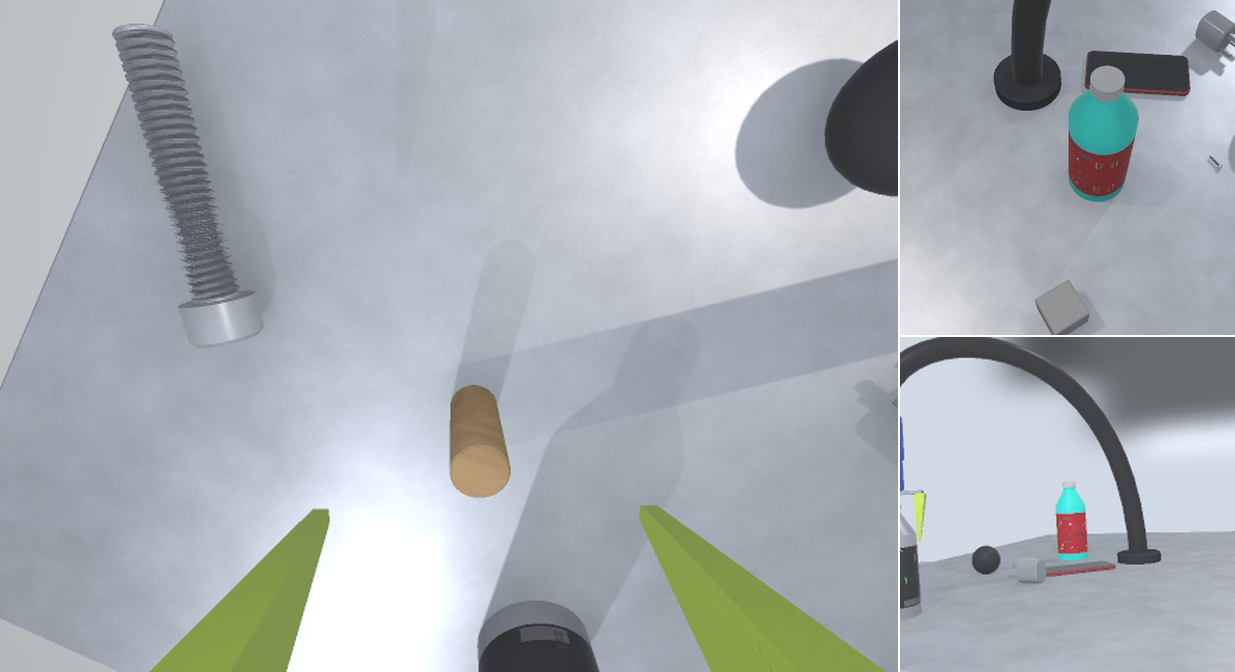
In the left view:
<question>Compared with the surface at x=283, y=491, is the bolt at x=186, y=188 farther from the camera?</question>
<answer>no</answer>
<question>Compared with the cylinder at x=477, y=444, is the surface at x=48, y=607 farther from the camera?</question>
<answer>yes</answer>
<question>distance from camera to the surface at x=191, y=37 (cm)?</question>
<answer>About 18.2 centimetres from the camera.</answer>
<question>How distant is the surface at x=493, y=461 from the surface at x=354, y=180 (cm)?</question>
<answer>They're about 13.1 centimetres apart.</answer>
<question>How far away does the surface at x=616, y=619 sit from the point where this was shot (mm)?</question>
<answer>It's about 267 millimetres away.</answer>
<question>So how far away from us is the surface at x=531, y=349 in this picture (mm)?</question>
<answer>It's roughly 219 millimetres from the lens.</answer>
